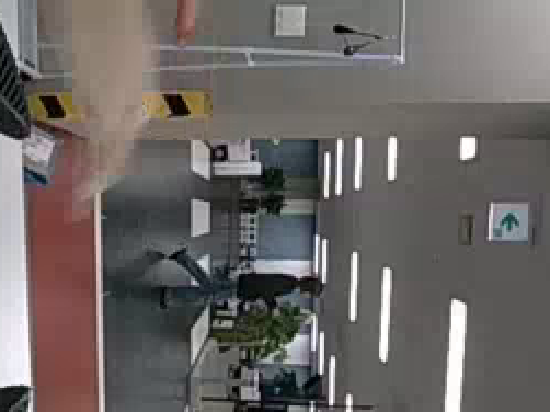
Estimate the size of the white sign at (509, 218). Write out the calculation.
Physical size ≈ 23.4 cm
Opposite edges: (509, 202), (509, 242)
Apparent size = 242 − 202 = 40 px
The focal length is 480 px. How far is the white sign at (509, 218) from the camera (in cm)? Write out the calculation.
Depth = focal length × physical size / apparent size = 480 × 23.4 / 40 = 280.8 cm
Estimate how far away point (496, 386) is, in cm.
327.4
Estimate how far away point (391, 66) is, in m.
1.91
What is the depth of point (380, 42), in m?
1.90
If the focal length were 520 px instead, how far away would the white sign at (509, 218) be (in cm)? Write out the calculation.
Depth = focal length × physical size / apparent size = 520 × 23.4 / 40 = 304.2 cm
